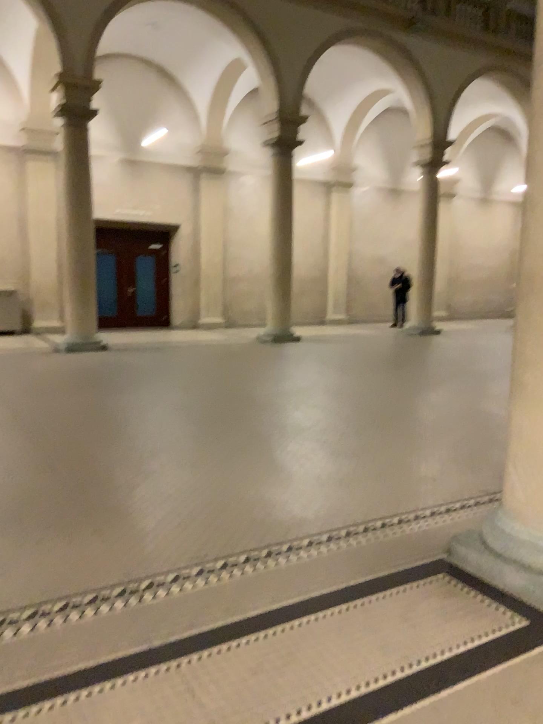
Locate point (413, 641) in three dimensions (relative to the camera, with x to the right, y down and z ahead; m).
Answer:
(0.54, 1.10, 2.29)

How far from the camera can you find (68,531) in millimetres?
3199

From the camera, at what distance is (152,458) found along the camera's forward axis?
441 centimetres

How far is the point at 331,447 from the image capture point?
4750mm

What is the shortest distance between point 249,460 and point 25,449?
5.47 feet

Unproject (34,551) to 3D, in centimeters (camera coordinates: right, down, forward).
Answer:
(-116, 97, 297)

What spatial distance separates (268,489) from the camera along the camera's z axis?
3875mm

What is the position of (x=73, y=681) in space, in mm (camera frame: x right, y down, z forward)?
(-665, 1107, 2037)

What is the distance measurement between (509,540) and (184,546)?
62.2 inches

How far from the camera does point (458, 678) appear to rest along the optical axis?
2088 mm

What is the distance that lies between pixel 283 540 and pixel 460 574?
893 mm

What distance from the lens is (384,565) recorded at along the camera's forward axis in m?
2.90

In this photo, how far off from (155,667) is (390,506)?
1891 millimetres

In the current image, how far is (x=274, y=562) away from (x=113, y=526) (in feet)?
3.14

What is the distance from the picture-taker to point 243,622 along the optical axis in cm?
240

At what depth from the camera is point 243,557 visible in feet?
9.69

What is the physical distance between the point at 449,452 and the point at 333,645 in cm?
260

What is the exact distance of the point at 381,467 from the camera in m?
4.31
